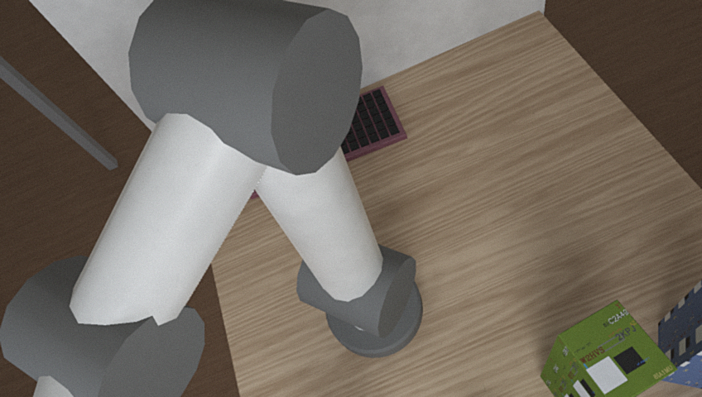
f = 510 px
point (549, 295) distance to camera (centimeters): 72.5
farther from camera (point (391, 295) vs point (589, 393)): point (391, 295)
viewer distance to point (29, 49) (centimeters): 241.2
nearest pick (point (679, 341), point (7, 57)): point (679, 341)
